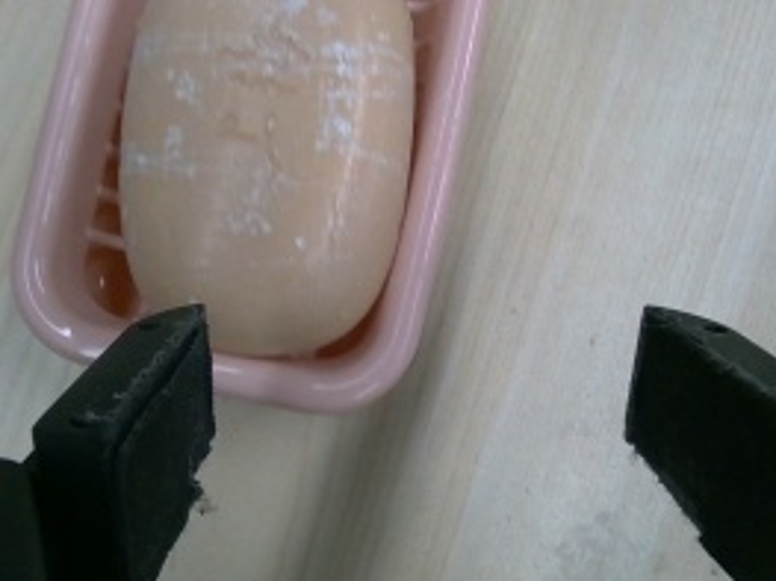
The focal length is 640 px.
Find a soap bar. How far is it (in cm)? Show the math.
Pixel: (267, 107)
Opposite edges: (121, 143), (407, 160)
Span in the image = √((407 − 121)² + (160 − 143)²) = 287 px
Actual span ≈ 5.5 cm
Depth = focal length × actual span / span in the image = 640 × 5.5 / 287 = 12.3 cm
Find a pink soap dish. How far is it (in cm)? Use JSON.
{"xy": [81, 302], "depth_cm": 13.7}
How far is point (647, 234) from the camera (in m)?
0.161
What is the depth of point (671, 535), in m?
0.158
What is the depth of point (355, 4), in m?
0.121
